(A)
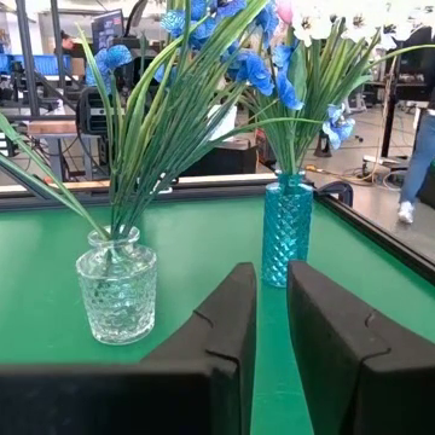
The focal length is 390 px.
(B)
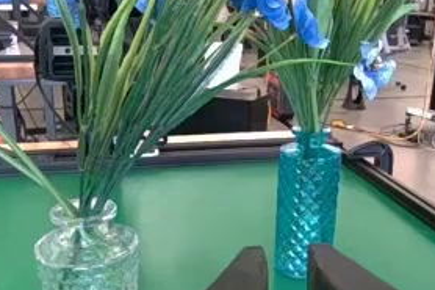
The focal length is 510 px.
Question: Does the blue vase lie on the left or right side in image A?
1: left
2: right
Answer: 2: right

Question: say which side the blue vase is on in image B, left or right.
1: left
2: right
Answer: 2: right

